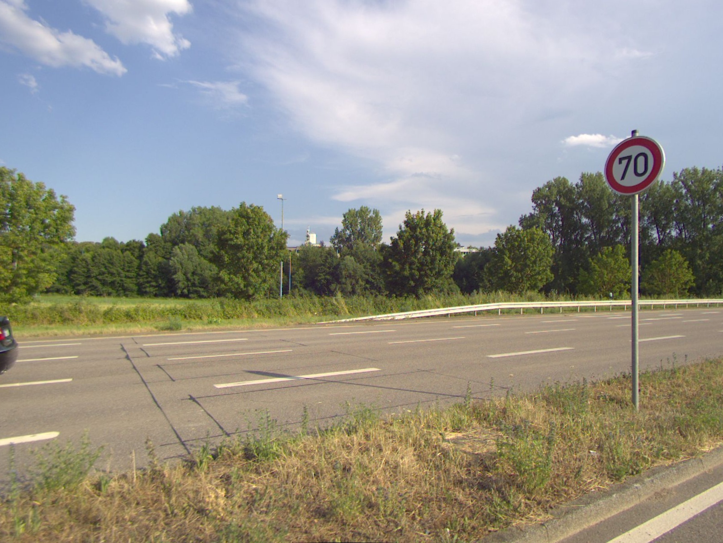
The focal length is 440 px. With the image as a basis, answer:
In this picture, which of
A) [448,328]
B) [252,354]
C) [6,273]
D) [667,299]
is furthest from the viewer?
[667,299]

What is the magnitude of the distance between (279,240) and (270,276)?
271cm

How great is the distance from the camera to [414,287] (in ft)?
133

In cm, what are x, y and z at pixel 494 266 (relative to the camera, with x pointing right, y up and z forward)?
(1512, 56, 5110)

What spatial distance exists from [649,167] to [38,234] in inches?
1209

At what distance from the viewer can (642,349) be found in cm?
1020

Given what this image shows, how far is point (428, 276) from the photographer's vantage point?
129 feet

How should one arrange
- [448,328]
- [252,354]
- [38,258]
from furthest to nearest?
1. [38,258]
2. [448,328]
3. [252,354]

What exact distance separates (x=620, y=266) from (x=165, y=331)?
189ft

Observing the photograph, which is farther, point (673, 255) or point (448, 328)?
point (673, 255)

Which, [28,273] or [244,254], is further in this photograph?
[244,254]

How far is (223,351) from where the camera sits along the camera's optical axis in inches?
393

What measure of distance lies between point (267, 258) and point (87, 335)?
1919 cm

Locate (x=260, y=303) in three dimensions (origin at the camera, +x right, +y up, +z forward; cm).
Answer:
(-540, -166, 2354)

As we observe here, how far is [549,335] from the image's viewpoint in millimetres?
13396

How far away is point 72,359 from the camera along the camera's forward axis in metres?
9.09

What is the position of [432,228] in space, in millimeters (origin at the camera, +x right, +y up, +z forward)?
(6388, 3673, 40250)

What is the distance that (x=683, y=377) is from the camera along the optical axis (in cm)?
615

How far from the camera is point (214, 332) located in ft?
49.0

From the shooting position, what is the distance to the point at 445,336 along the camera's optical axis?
43.7 feet

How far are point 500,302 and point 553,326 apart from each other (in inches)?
410

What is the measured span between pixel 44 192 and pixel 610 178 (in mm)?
31612

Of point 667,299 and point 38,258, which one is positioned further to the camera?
point 667,299
